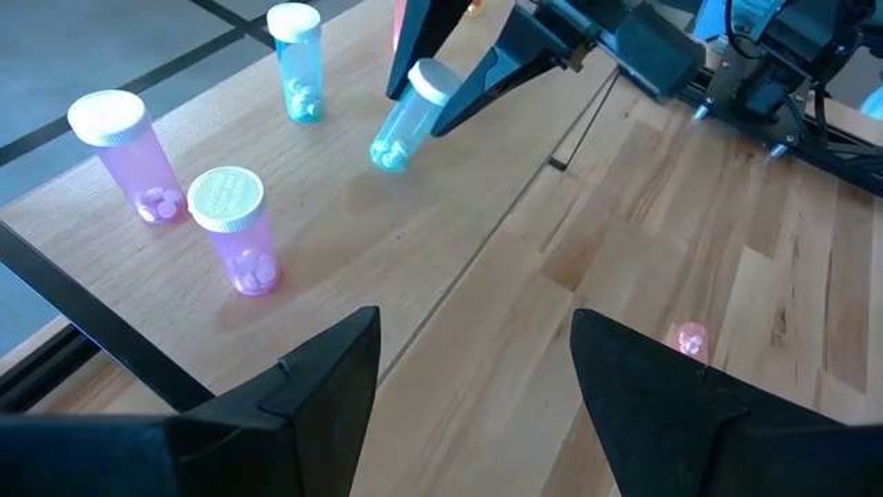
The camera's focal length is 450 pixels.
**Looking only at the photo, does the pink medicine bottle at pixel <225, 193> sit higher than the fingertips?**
Yes.

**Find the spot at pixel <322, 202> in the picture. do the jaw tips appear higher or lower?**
Lower.

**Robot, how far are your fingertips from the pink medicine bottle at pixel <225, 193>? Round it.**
11cm.

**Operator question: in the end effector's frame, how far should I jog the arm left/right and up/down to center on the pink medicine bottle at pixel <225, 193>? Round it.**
9cm left / 2cm up.

